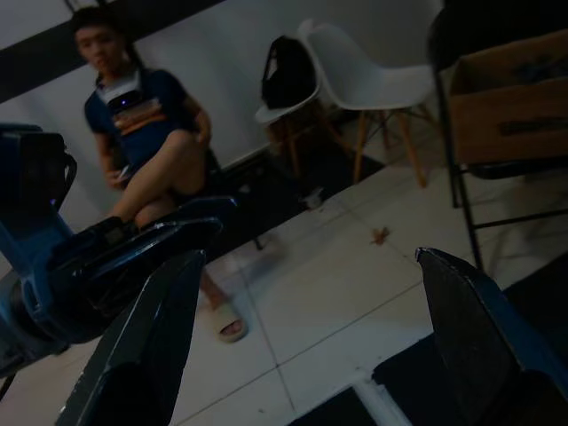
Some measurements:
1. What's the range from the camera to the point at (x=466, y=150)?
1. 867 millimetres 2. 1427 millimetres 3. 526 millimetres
1.
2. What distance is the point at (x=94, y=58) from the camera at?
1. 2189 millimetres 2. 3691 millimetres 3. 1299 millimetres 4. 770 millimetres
3.
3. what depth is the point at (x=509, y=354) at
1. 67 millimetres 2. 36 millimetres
1.
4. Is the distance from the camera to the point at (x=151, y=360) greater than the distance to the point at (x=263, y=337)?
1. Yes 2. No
2.
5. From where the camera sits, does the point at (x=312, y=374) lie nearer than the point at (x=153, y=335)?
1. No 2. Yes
1.
